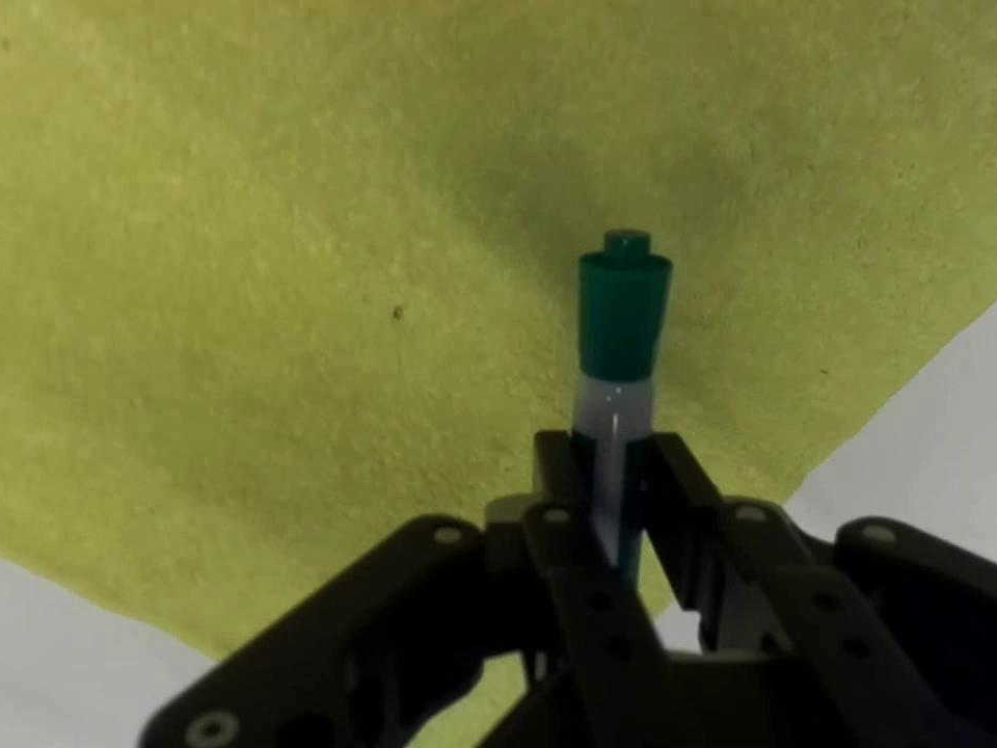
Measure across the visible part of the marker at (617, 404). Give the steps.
True size ≈ 1.6 cm
Endpoints: (576, 400), (652, 408)
Size in pixels = √((652 - 576)² + (408 - 400)²) = 76 px
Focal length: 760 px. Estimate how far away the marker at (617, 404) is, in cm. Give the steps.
Distance = focal length · true size / size in pixels = 760 · 1.6 / 76 = 16.0 cm
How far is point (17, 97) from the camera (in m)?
0.208
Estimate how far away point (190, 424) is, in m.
0.246
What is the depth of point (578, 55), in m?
0.221
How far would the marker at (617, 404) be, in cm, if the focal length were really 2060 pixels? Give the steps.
Distance = focal length · true size / size in pixels = 2060 · 1.6 / 76 = 43.4 cm
